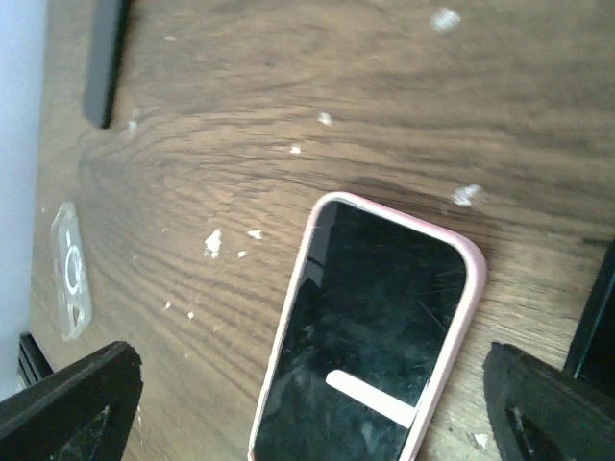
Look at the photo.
sideways and up-down fingertip shift to the pink-cased phone (centimetres; count right and down as positive) ... +5.2, -1.2
gripper advance needed to reach the pink-cased phone (centimetres) ... 3.4
